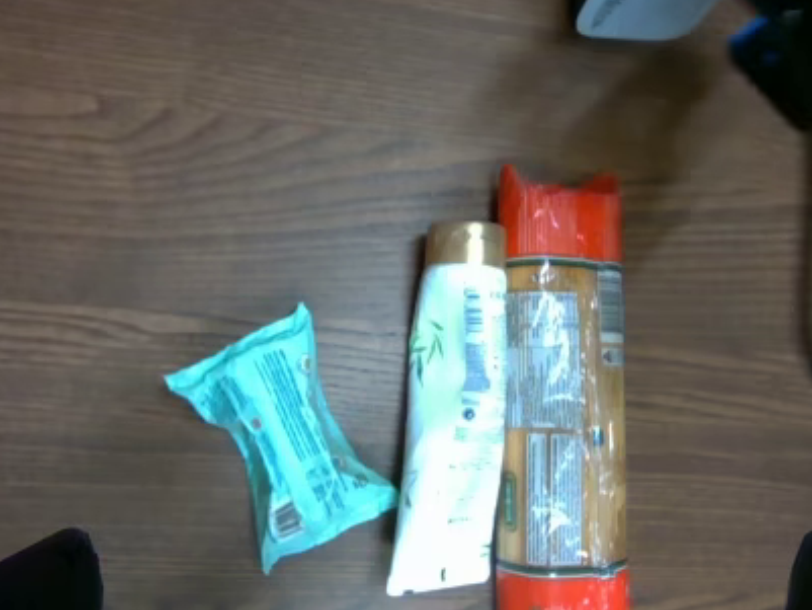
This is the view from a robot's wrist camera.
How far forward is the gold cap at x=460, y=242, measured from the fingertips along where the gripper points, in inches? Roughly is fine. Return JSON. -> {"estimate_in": 11}
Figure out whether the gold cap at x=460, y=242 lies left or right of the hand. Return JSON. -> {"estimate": "right"}
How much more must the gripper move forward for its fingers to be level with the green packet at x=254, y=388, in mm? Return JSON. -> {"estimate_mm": 232}
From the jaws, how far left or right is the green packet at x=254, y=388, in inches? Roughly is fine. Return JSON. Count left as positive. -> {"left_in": 4}
